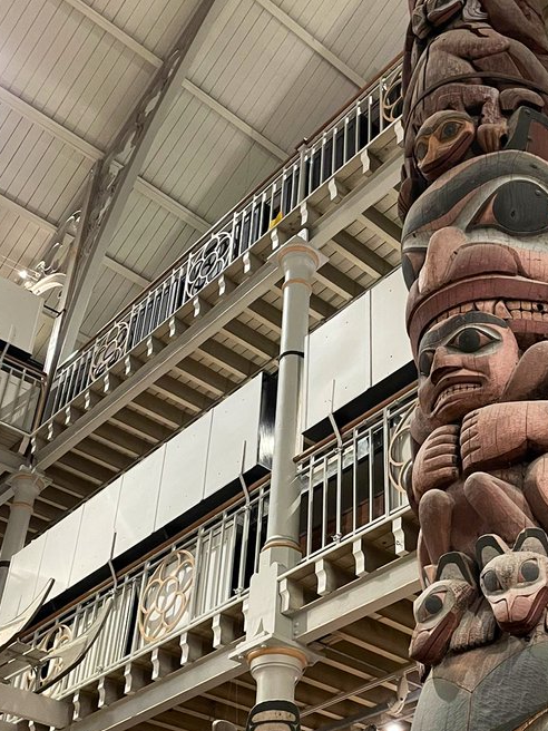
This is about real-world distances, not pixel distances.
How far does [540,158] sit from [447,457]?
4.86ft

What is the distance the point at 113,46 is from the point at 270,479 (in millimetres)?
9538

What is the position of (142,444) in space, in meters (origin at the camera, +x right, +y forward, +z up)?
(-1.88, 14.60, -1.13)

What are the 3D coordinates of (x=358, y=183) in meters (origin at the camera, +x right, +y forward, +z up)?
(0.85, 10.28, 1.81)

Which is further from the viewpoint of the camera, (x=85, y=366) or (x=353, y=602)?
(x=85, y=366)

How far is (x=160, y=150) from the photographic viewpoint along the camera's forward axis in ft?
53.3

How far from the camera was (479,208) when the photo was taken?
144 inches

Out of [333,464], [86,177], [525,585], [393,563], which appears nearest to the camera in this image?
[525,585]

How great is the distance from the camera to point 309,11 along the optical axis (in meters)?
15.4

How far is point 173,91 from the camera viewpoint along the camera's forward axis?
1489 cm

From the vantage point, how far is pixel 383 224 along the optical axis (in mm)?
11148

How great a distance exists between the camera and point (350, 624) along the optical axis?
7311mm

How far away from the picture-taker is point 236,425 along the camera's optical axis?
10.1m

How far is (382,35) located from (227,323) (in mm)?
5902

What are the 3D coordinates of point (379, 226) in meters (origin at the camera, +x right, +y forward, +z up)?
(1.16, 11.18, 1.51)

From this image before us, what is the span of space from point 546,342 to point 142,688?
6.50 metres

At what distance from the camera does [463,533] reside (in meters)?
2.93

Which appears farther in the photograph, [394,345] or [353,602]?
[394,345]

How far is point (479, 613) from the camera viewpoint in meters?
2.55

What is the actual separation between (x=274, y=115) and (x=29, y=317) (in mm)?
4905

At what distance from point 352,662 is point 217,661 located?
3.58 feet

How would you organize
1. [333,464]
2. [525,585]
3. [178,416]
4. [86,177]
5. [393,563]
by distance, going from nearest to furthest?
[525,585], [393,563], [333,464], [178,416], [86,177]

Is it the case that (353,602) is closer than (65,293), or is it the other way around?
(353,602)
